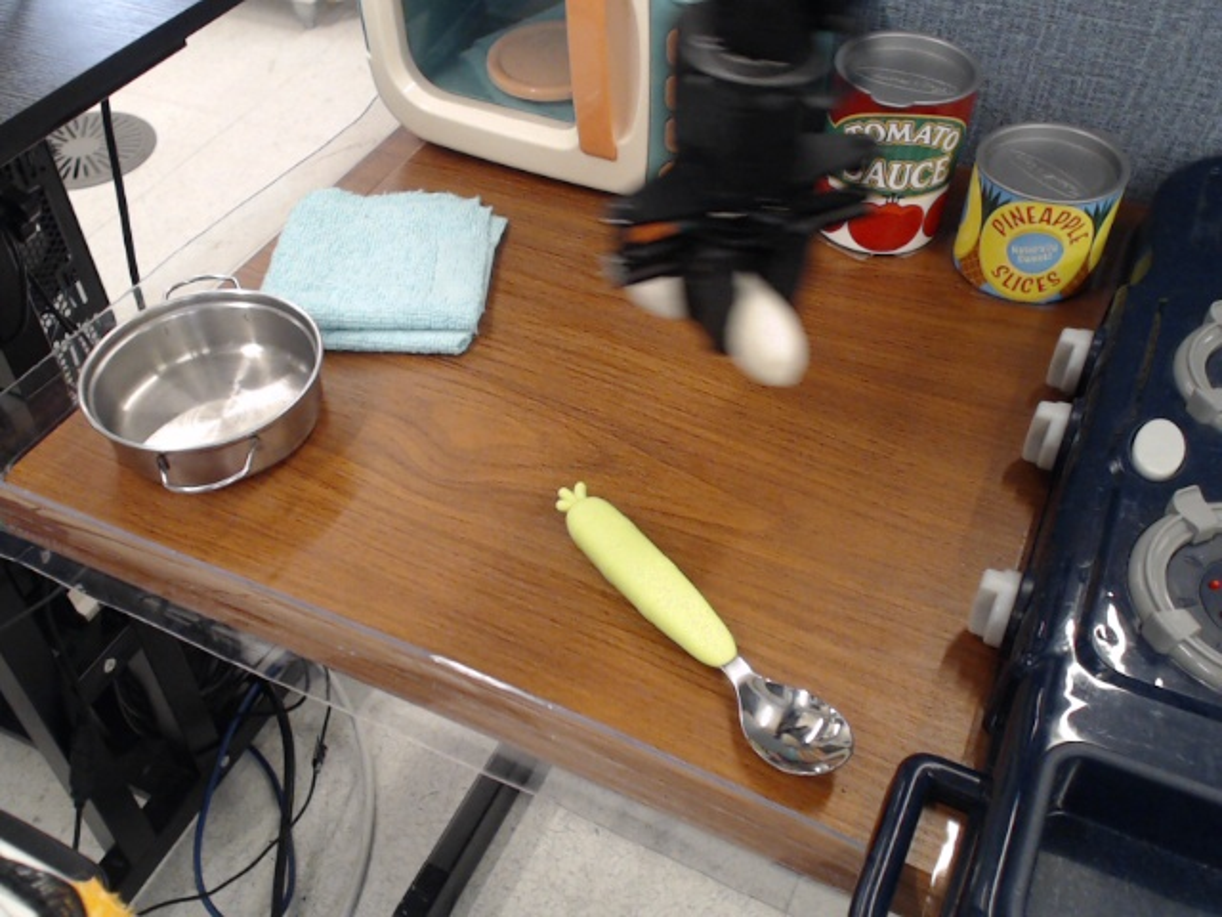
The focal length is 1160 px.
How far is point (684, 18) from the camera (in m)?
0.374
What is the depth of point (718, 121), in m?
0.362
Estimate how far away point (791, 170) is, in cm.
38.0
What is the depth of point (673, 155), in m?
0.397
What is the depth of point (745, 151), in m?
0.367
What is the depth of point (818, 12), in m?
0.333
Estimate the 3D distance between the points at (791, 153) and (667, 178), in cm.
4.2
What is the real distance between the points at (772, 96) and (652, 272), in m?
0.070
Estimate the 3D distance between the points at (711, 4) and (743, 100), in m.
0.029
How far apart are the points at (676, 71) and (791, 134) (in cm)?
4.3
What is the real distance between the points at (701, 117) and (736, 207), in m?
0.031
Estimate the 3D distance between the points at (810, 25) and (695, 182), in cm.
6.5
